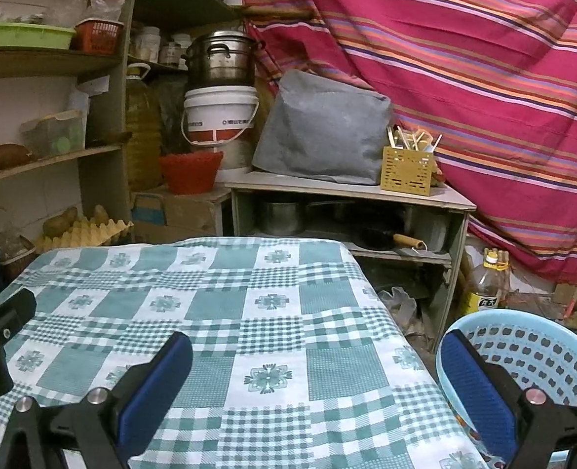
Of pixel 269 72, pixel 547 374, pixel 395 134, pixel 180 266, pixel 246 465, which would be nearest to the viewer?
pixel 246 465

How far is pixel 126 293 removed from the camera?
44.2cm

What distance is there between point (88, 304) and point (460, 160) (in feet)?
4.130

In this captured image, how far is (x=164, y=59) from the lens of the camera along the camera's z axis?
1.101 meters

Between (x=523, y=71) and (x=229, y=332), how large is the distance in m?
1.454

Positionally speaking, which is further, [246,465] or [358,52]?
[358,52]

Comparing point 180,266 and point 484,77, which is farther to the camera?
point 484,77

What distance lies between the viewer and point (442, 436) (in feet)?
0.638

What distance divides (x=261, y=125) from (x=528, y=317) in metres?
1.157

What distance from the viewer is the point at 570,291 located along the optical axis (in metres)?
1.055

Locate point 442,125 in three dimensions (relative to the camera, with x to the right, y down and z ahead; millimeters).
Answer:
(592, -435, 1024)

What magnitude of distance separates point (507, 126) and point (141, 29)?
1591 mm

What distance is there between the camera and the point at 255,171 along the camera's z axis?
1.190 meters

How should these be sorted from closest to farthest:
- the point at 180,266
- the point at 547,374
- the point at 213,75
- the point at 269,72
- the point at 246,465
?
1. the point at 246,465
2. the point at 547,374
3. the point at 180,266
4. the point at 213,75
5. the point at 269,72

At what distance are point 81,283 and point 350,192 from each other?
0.718 meters

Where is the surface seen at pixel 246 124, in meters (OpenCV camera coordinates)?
(-0.167, -0.427, 1.119)

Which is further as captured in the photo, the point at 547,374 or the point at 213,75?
the point at 213,75

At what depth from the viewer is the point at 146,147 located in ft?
3.384

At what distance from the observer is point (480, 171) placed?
103.5cm

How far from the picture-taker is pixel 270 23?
1133 millimetres

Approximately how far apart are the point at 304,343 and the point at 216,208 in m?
0.631

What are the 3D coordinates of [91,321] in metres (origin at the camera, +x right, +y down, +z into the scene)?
(-0.290, 0.123, 0.363)

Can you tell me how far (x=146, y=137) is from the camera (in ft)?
3.363
